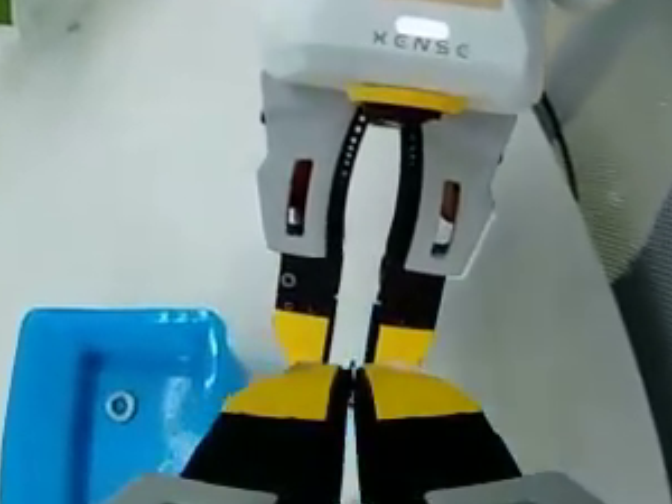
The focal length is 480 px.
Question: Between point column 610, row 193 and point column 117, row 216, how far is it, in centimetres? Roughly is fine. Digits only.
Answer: 37

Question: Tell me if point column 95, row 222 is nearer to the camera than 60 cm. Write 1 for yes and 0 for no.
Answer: 1

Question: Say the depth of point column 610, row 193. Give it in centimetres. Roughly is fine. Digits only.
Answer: 32

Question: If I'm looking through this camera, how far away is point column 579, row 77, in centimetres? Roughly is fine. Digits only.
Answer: 31

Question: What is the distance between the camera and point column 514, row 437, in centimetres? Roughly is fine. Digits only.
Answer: 22

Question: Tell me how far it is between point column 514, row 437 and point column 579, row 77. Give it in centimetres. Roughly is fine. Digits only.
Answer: 27

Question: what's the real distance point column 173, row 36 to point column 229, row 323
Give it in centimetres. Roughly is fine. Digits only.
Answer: 33

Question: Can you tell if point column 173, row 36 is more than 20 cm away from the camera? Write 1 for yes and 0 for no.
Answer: 1

